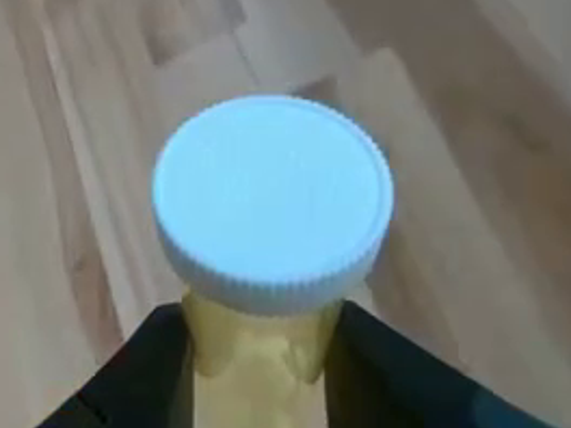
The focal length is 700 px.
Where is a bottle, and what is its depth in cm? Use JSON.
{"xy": [271, 171], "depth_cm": 7.8}
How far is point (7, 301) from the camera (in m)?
0.278
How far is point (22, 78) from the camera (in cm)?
31.7
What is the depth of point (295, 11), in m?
0.278
